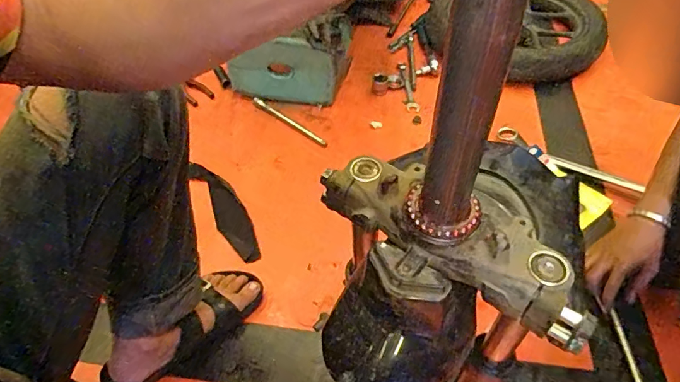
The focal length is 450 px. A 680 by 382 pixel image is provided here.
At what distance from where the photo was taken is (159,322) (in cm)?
61.5

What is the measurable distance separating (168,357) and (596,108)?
44.87 inches

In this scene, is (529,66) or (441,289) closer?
(441,289)

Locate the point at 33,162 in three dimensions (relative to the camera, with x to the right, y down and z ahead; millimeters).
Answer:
(-296, -28, 431)

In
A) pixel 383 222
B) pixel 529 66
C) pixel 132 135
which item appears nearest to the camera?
pixel 383 222

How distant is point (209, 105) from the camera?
3.933ft

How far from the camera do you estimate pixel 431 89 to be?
121.4 centimetres

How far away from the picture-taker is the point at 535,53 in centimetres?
118.2

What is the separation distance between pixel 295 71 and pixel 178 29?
870 mm

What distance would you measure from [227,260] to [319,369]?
10.70 inches

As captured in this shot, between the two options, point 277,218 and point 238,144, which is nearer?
point 277,218

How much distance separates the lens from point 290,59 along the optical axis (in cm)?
107.2

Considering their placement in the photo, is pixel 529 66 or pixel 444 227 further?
pixel 529 66

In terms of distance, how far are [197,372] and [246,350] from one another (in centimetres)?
8.1

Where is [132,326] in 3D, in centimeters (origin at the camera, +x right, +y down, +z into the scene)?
(-27.9, 18.3, 60.3)

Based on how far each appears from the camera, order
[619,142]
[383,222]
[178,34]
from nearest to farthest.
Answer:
[178,34] < [383,222] < [619,142]

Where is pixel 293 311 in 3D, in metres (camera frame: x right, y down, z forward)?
(-0.081, 0.209, 0.776)

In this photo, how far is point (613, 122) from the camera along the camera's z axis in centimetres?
110.8

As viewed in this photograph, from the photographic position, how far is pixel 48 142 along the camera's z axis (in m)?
0.413

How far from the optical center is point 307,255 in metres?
0.860

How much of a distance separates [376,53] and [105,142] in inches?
40.78

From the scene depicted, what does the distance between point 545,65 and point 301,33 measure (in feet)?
2.164

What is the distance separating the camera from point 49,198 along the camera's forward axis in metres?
0.440
